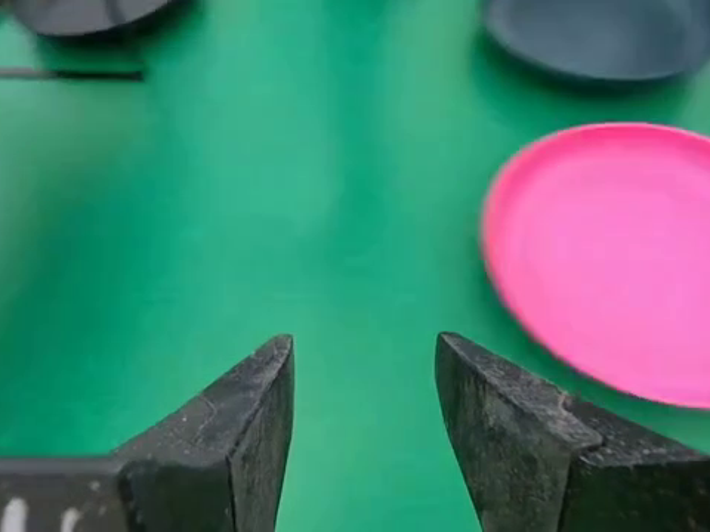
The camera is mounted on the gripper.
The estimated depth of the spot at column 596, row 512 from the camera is 0.054 m.
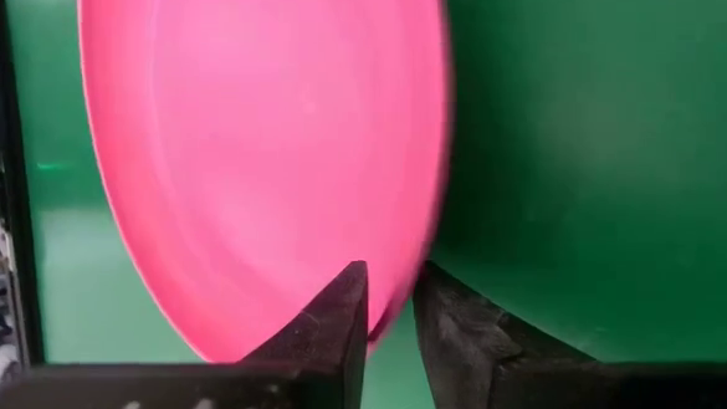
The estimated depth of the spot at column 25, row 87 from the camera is 0.362 m.
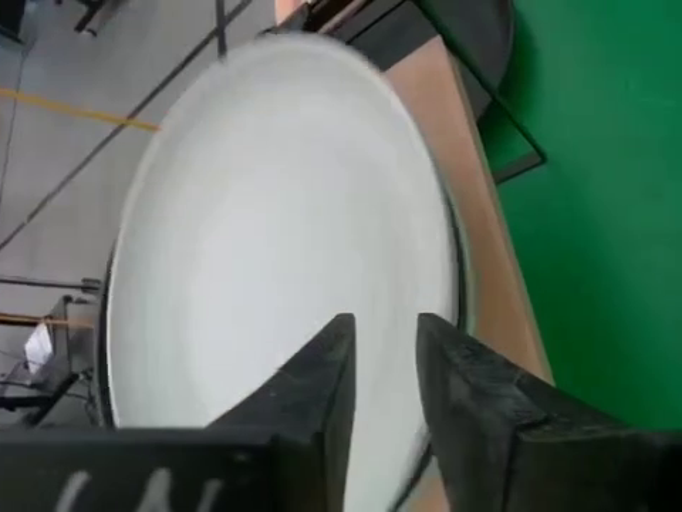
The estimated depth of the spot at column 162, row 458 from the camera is 0.034 m.
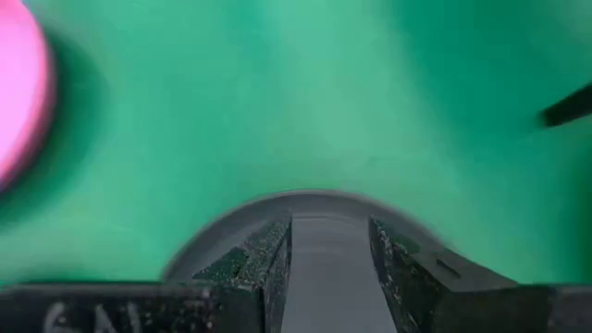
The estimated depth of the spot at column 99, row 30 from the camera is 0.232 m.
